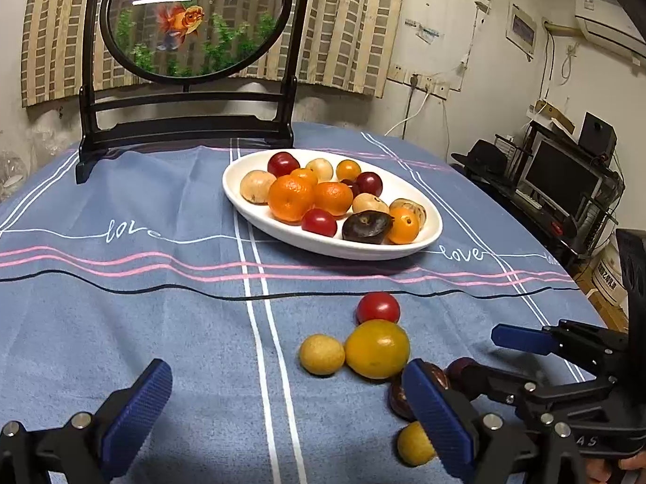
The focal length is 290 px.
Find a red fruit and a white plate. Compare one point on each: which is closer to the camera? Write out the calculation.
Red fruit: at (375, 305), depth: about 19.5 cm
White plate: at (396, 187), depth: about 36.9 cm
Comparison: 19.5 < 36.9
Answer: red fruit
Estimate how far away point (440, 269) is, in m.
0.276
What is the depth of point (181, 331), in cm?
18.0
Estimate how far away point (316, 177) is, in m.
0.328
